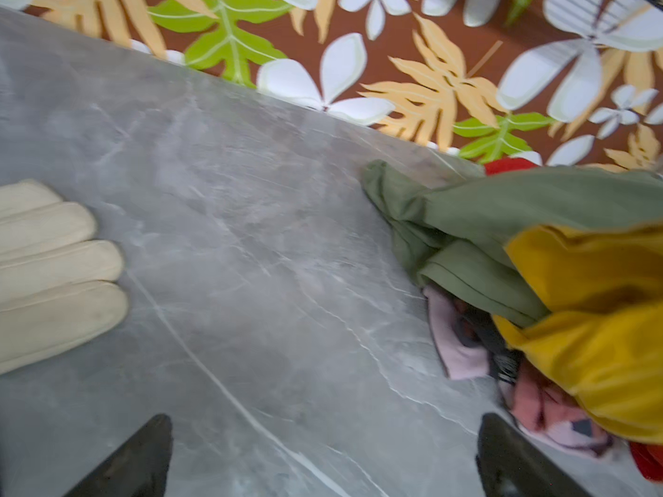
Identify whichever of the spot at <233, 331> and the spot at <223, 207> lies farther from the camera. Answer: spot at <223, 207>
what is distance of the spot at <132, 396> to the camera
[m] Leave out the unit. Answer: 0.209
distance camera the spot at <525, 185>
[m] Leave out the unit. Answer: 0.292
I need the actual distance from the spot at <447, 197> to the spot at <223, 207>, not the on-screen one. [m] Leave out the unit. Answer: 0.228
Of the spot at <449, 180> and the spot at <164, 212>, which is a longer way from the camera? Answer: spot at <449, 180>
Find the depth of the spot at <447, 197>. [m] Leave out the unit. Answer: 0.320
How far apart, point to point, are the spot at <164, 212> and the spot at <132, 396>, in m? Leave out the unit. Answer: 0.156
